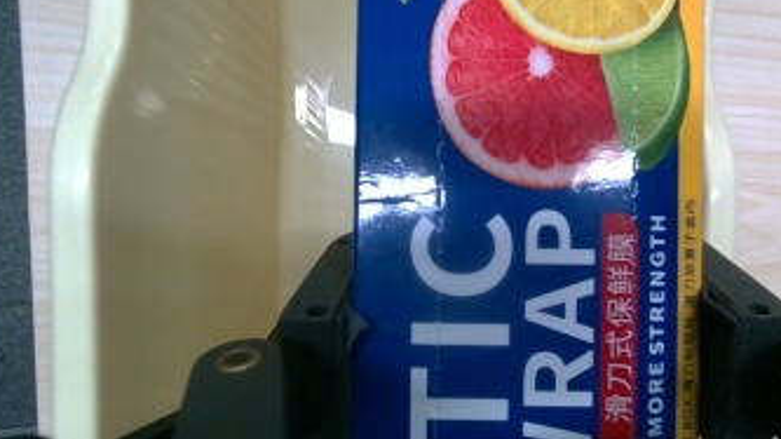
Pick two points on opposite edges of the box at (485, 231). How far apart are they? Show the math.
Physical size ≈ 5.3 cm
Edge pixels: (358, 230), (700, 234)
Size in pixels = √((700 − 358)² + (234 − 230)²) = 342 px
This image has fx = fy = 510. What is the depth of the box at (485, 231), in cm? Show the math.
Depth = focal length × physical size / size in pixels = 510 × 5.3 / 342 = 7.9 cm
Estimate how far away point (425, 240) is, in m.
0.078
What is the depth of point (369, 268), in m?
0.078
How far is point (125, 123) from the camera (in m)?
0.128
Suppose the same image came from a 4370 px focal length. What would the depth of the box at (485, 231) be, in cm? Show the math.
Depth = focal length × physical size / size in pixels = 4370 × 5.3 / 342 = 67.7 cm
